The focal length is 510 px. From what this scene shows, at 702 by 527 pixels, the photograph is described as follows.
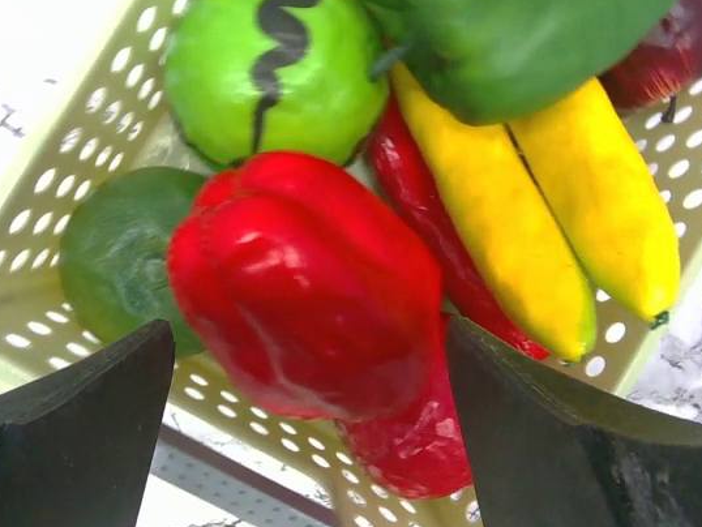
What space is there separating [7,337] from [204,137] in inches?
3.43

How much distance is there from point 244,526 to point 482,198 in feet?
0.626

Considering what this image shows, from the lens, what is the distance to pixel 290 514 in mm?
162

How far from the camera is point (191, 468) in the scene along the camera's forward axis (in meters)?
0.156

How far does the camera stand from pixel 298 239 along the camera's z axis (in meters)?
0.137

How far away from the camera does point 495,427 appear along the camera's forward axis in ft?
0.348

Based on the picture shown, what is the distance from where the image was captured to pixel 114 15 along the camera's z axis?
142mm

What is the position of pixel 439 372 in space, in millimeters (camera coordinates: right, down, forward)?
(30, 38, 179)

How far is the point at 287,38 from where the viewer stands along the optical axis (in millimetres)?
151

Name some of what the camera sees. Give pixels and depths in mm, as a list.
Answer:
- banana (534,206): 182 mm
- green pepper (521,12): 134 mm
- basket (105,116): 166 mm

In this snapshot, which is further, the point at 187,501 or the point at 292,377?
the point at 187,501

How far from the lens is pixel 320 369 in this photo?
0.147 metres

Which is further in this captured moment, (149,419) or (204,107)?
(204,107)

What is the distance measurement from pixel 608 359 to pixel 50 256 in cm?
21.0

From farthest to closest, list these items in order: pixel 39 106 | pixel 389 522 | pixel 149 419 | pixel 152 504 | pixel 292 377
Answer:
pixel 152 504 → pixel 39 106 → pixel 389 522 → pixel 292 377 → pixel 149 419

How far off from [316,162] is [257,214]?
28 mm

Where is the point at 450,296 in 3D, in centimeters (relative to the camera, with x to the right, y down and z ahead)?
(4.1, 1.4, 21.6)

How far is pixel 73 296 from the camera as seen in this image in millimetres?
177
